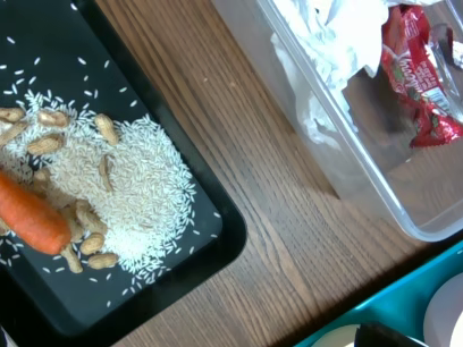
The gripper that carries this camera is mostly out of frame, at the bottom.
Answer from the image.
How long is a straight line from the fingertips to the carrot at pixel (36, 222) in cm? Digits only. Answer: 19.7
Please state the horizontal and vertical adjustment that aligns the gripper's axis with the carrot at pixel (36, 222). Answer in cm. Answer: left 10.2, then down 5.4
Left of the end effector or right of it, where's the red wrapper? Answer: right
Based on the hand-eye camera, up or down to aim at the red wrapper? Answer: up
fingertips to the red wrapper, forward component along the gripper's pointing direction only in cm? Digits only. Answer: 20.1
